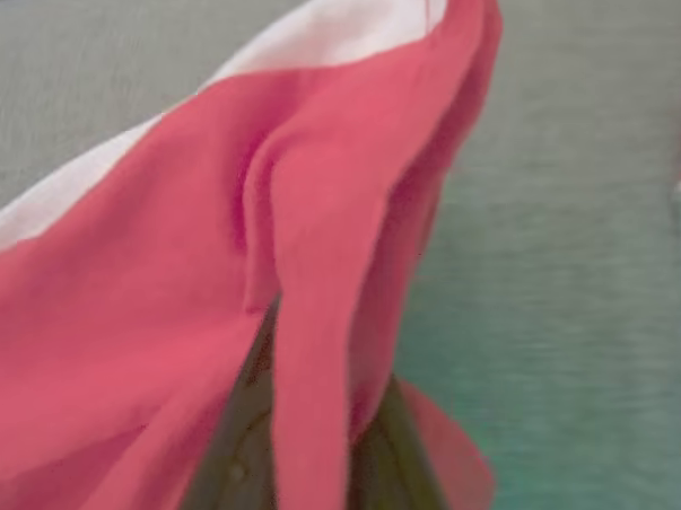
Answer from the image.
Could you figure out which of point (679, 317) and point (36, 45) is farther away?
That's point (36, 45).
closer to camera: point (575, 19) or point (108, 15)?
Point (575, 19) is the nearer one.
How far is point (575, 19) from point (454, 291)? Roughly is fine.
Close to 0.10 m.
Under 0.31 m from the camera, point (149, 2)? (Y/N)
Y
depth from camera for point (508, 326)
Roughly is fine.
Looks like 0.15 m.
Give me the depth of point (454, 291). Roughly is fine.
That's 0.15 m.
